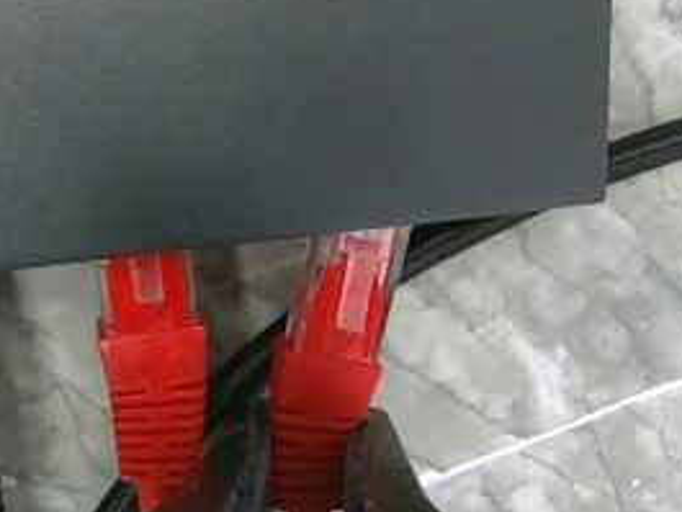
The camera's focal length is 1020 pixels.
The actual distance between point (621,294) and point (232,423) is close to 66 mm.
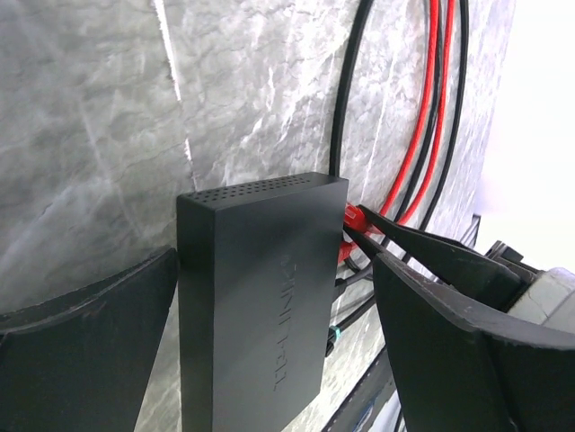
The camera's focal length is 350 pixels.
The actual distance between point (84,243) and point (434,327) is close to 115 mm.
